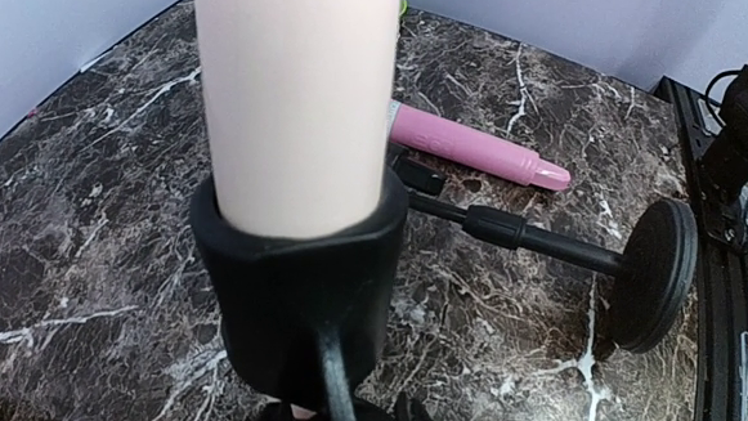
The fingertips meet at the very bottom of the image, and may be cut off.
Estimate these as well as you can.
With the gripper as reference, the pink microphone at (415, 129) sits to the right.
The pink microphone is at a depth of 14.6 inches.
